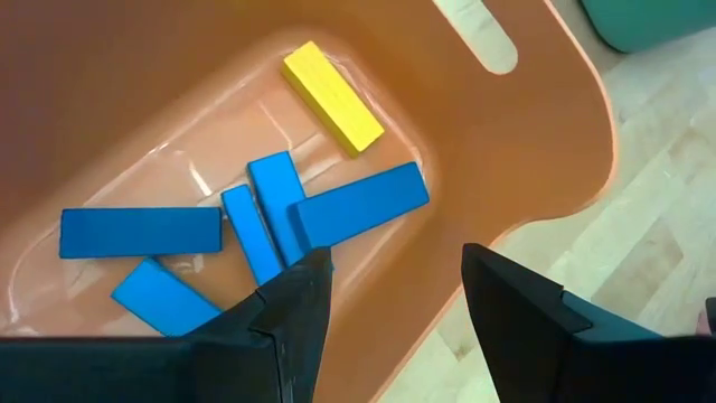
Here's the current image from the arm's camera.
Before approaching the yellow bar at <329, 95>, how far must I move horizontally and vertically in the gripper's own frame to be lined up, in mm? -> 30 mm to the left and 42 mm up
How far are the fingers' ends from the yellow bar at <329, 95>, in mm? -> 145 mm
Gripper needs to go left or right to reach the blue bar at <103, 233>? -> left
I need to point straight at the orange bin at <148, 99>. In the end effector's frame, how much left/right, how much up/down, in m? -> 0.116 m to the left and 0.044 m up
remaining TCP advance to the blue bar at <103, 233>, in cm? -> 6.4 cm
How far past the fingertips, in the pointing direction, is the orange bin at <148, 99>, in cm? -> 8.8 cm
